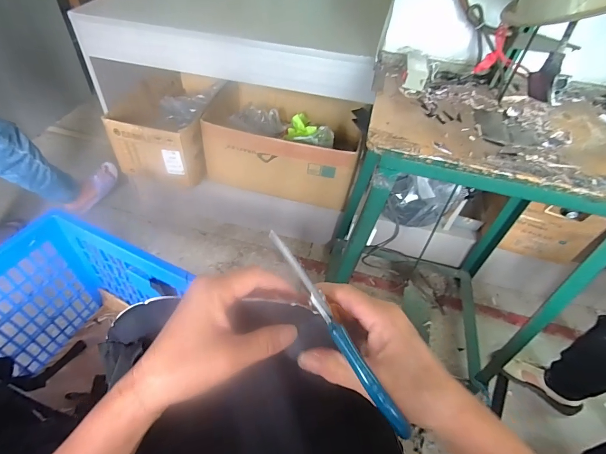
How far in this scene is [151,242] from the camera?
142.3 cm

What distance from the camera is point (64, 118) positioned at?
1861mm

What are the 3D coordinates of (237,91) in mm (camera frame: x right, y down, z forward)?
(-266, -548, 1308)

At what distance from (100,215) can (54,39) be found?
1.092 metres

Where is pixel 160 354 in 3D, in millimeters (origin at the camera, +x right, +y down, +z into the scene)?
(-95, 84, 220)

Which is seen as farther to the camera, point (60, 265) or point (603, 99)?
point (60, 265)

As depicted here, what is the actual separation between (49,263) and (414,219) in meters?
1.112

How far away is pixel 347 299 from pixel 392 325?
36 mm

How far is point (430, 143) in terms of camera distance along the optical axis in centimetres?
56.6

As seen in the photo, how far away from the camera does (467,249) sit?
1.248m

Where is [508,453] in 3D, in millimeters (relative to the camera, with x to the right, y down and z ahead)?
(131, 144, 232)

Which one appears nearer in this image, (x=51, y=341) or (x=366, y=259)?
(x=51, y=341)

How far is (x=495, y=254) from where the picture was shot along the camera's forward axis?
4.609 feet

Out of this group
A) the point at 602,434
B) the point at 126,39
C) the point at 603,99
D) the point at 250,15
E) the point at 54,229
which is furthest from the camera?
the point at 250,15

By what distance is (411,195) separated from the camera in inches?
42.47

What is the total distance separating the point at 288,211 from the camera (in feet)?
4.306

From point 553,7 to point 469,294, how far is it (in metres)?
0.965

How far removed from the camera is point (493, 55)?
0.660 metres

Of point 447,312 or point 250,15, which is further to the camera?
point 250,15

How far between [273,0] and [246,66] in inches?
25.27

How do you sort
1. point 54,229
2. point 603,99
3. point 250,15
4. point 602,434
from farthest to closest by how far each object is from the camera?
point 250,15, point 602,434, point 54,229, point 603,99

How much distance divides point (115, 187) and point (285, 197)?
781 millimetres

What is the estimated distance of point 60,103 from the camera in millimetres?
1834
